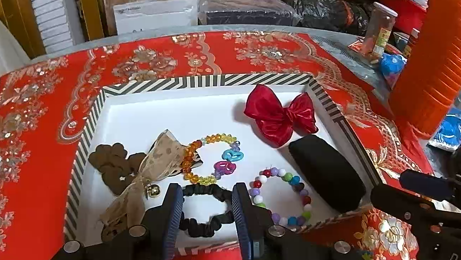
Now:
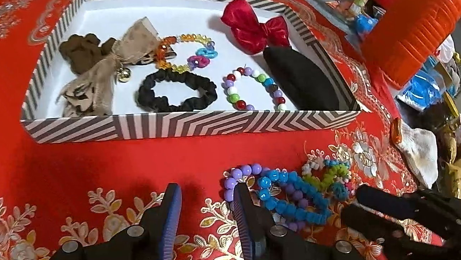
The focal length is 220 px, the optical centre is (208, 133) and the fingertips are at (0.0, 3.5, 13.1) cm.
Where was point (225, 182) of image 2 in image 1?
out of view
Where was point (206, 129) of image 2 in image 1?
[233, 248]
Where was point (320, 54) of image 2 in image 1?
[348, 132]
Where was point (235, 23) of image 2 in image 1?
[259, 115]
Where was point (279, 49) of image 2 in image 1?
[305, 141]
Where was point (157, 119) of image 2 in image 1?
[186, 250]
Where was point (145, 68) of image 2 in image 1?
[173, 180]
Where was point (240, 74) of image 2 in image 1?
[266, 177]
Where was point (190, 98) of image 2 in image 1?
[217, 215]
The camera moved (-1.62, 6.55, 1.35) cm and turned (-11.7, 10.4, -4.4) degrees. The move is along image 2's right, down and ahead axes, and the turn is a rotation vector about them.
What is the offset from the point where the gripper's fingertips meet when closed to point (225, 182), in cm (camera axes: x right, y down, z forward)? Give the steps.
Match in image 1: out of view, so can't triangulate
Depth by eye ≈ 16.5 cm
Right of the camera = (x - centre x) × depth / focal length = (225 - 208) × 16.5 / 220 = 1.3 cm
Down from the camera = (y - centre y) × depth / focal length = (182 - 133) × 16.5 / 220 = 3.7 cm
From the fingertips = (right, down, depth) - fingertips = (1.3, 3.7, 16.5) - (0.0, 3.5, 13.1) = (1.3, 0.2, 3.4) cm
Between the fingers? no
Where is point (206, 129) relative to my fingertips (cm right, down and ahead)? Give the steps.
Match in image 1: (233, 248)
Lens distortion: too large to triangulate
Depth by eye ≈ 17.6 cm
Right of the camera = (x - centre x) × depth / focal length = (206 - 208) × 17.6 / 220 = -0.2 cm
Down from the camera = (y - centre y) × depth / focal length = (129 - 133) × 17.6 / 220 = -0.3 cm
From the fingertips = (right, down, depth) - fingertips = (-0.2, -0.3, 17.6) - (0.0, 3.5, 13.1) = (-0.2, -3.8, 4.5) cm
Between the fingers? no
